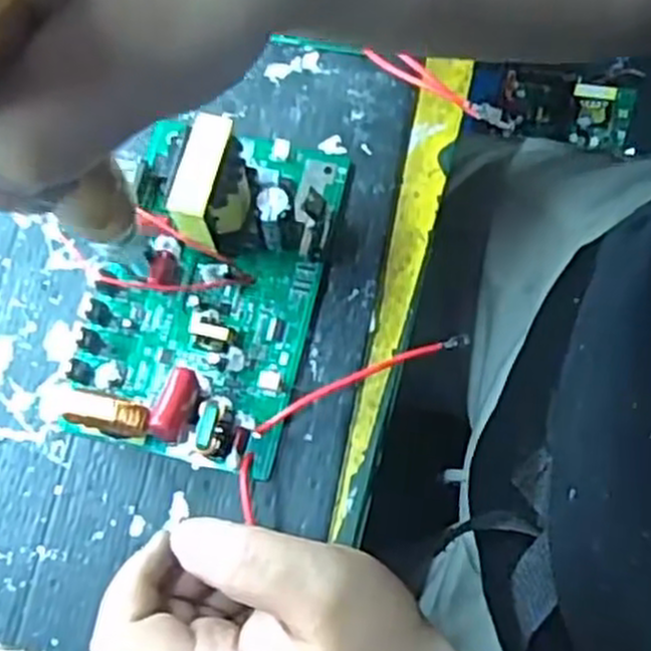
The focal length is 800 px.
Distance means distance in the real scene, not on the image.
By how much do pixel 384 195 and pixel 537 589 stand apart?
188mm

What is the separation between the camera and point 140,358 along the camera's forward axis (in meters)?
0.345

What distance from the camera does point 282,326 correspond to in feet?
1.144

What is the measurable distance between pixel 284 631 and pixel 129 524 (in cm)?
10.8

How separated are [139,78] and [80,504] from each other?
22.0 cm

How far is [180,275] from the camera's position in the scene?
0.350 meters

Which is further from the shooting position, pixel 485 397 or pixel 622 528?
pixel 485 397

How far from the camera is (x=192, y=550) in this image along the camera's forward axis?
0.821 feet

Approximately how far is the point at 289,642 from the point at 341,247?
17.7 centimetres

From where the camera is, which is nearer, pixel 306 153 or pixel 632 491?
pixel 632 491

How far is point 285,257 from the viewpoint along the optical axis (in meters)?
0.356

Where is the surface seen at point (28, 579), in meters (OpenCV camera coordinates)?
(-0.120, 0.103, 0.321)

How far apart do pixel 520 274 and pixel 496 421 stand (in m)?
0.092

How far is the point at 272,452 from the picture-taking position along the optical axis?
0.336 m

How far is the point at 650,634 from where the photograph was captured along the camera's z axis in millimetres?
292

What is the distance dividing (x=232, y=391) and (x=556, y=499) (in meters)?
0.150

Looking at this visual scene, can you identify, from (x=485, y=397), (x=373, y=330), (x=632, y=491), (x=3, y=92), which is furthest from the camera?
(x=485, y=397)

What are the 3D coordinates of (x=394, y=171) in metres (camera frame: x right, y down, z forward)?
(0.032, -0.072, 0.372)

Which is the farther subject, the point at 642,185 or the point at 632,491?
the point at 642,185

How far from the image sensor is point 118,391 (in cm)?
33.9

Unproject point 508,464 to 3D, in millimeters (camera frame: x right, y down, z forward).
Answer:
(100, 76, 439)

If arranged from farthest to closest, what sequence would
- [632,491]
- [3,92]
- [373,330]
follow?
[373,330] > [632,491] > [3,92]

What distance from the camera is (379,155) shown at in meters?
0.374
